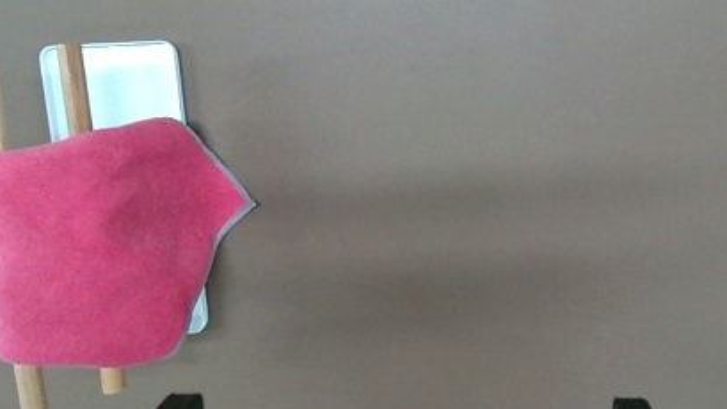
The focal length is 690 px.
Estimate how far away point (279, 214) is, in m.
0.556
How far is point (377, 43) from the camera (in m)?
0.534
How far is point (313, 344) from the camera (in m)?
0.574
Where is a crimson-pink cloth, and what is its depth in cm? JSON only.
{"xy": [100, 226], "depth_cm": 44.9}
